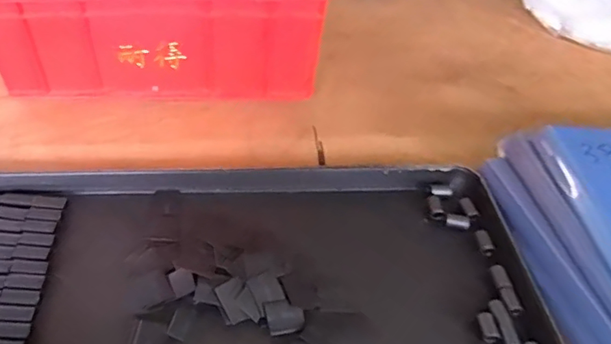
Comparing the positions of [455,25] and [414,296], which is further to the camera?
[455,25]

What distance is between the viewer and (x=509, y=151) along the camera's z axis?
0.54m

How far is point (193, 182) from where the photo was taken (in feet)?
1.71

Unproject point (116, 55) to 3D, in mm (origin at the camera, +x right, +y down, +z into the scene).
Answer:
(-221, -136, 559)

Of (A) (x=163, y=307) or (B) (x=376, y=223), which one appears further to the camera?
(B) (x=376, y=223)

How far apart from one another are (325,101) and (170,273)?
0.968 feet

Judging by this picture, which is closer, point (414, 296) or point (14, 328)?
point (14, 328)

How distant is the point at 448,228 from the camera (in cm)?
52.7

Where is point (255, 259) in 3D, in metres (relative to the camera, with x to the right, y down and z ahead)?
(-0.048, 0.078, 0.461)

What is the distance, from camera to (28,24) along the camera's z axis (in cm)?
52.1

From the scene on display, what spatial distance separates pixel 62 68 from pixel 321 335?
1.390 ft

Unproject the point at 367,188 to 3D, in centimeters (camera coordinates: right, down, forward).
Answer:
(5.8, 1.6, 54.4)

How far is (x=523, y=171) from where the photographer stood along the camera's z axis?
0.53 m

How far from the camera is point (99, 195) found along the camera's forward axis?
1.646 feet

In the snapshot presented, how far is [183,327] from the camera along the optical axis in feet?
1.36

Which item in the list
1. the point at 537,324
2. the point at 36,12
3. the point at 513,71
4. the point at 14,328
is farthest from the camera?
the point at 513,71

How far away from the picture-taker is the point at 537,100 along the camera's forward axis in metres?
0.68

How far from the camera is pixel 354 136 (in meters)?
0.61

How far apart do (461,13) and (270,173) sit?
43.8cm

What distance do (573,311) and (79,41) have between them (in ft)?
1.78

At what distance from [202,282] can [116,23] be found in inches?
11.90

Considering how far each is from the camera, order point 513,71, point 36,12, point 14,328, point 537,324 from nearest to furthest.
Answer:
point 14,328 < point 537,324 < point 36,12 < point 513,71

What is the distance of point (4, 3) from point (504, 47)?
638 mm
